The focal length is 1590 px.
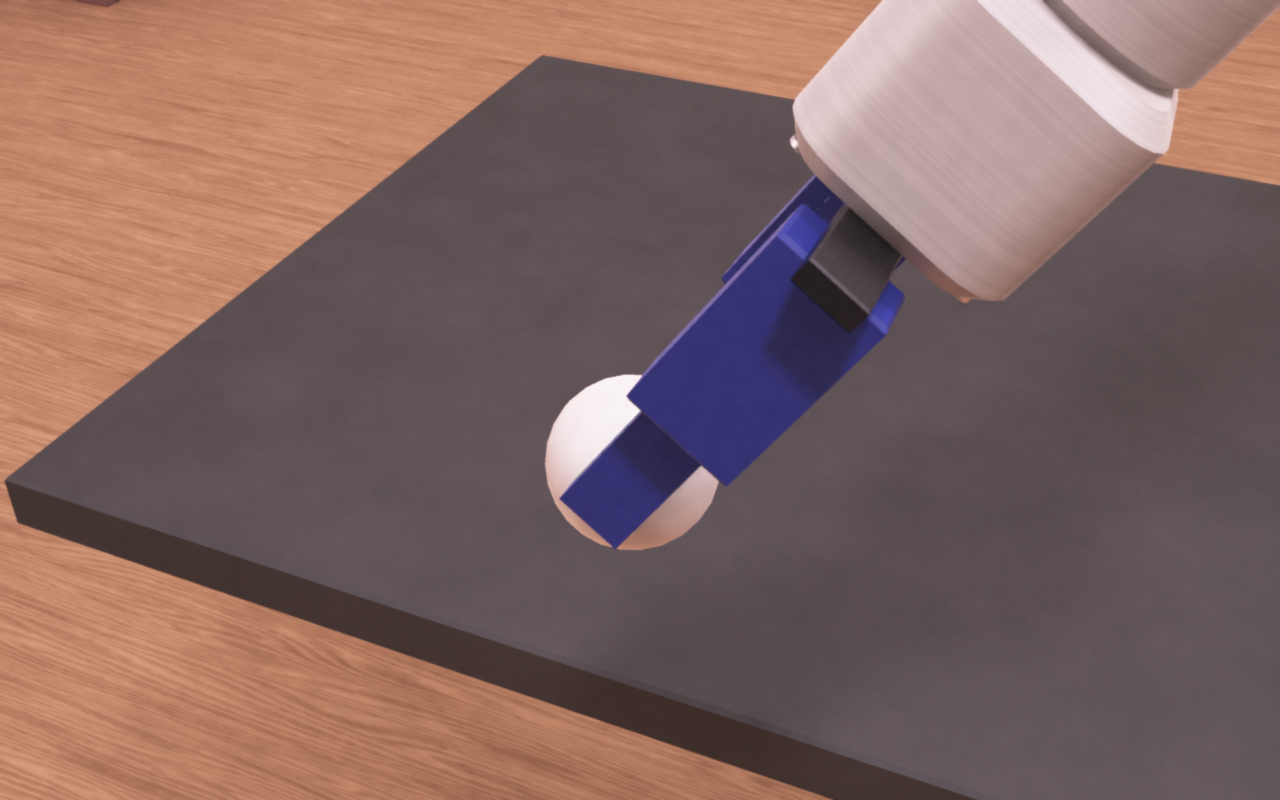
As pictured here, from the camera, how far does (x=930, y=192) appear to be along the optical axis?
0.919ft

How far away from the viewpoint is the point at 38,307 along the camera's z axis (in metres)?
2.161

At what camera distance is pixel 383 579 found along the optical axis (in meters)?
0.681

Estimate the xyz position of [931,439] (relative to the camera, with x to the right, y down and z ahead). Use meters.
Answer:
(0.138, 0.019, 0.756)

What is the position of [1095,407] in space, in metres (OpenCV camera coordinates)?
(0.222, 0.004, 0.775)

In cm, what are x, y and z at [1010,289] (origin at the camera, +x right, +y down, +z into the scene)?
(6.8, -2.0, 29.1)

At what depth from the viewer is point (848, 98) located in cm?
28.0

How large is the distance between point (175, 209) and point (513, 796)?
127.1 centimetres

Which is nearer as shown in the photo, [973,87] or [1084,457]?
[973,87]

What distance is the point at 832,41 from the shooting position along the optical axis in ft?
9.383

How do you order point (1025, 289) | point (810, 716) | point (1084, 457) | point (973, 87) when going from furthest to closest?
point (1025, 289) > point (1084, 457) > point (810, 716) > point (973, 87)

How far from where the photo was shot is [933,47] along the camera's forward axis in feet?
0.884

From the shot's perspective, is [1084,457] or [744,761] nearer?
[744,761]

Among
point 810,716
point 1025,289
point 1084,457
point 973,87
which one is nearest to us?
point 973,87

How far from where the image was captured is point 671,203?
0.951 metres

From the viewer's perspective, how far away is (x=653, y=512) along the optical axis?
34.6 centimetres

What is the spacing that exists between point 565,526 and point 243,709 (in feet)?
3.095

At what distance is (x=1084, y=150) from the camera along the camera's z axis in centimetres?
26.8

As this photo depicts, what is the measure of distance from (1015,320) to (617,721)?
1.089ft

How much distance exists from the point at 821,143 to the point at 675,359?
0.049 m

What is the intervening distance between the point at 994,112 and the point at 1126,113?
22 mm

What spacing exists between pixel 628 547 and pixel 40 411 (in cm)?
176.6

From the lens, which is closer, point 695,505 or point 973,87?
point 973,87
